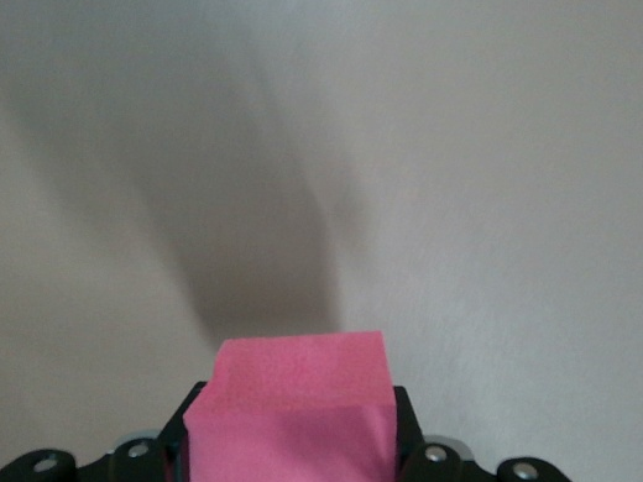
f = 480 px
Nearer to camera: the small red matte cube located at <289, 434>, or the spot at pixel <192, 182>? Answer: The small red matte cube located at <289, 434>
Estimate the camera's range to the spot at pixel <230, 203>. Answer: 233mm
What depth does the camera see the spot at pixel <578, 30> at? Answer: 217mm
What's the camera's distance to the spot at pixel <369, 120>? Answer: 225mm
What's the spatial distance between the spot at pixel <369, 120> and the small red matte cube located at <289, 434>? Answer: 149mm
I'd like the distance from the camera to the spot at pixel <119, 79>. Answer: 224mm
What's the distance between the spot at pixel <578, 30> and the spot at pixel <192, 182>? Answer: 193mm
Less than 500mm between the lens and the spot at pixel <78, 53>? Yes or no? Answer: Yes
